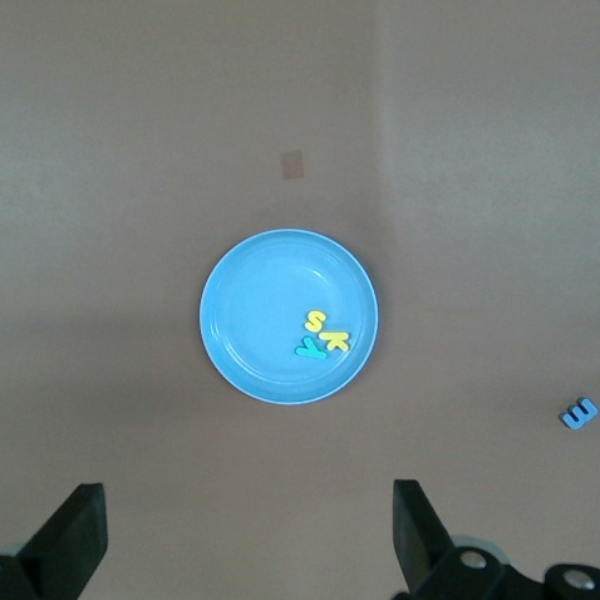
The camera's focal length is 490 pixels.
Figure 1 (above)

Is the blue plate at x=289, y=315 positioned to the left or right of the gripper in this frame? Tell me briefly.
Right for the blue plate at x=289, y=315.

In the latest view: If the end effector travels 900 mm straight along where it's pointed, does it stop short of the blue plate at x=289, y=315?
no

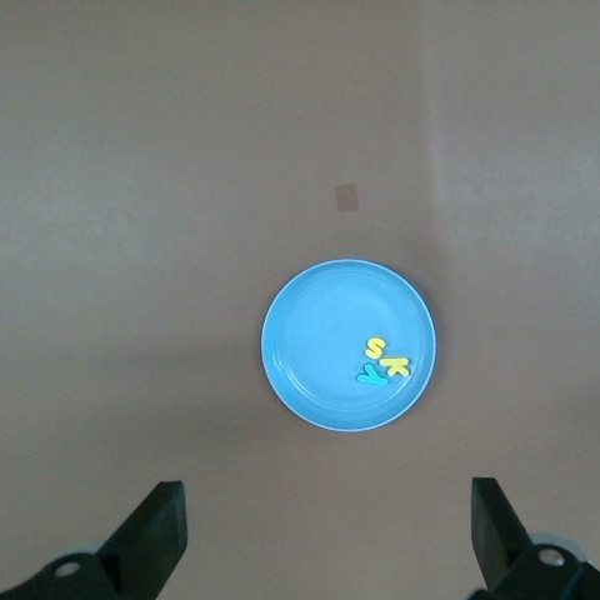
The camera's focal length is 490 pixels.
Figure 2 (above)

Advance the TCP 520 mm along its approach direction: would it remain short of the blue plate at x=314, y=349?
no

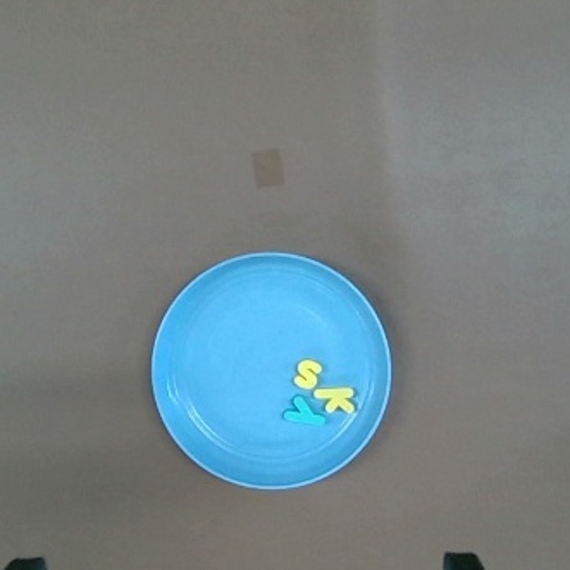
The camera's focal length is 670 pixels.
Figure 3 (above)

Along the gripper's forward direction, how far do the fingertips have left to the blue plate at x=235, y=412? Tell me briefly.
About 402 mm along the axis.

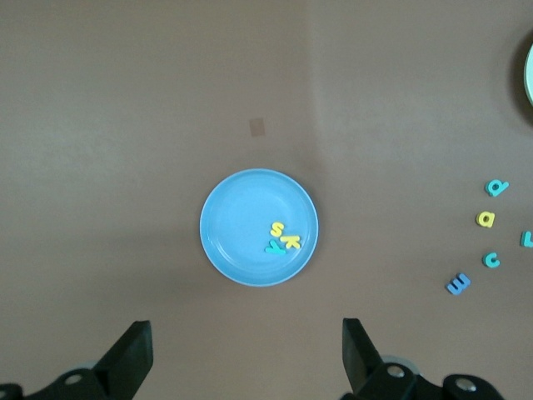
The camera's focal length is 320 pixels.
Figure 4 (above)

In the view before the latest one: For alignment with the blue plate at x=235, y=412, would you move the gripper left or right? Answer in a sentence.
It's left for the blue plate at x=235, y=412.

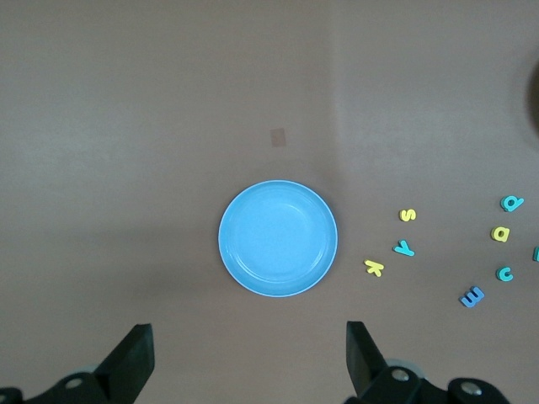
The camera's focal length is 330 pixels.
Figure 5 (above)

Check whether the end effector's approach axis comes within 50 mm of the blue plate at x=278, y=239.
yes

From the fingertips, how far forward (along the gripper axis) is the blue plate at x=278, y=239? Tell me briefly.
About 394 mm, forward only.

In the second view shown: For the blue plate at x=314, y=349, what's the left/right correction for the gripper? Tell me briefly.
Roughly 45 mm left for the blue plate at x=314, y=349.

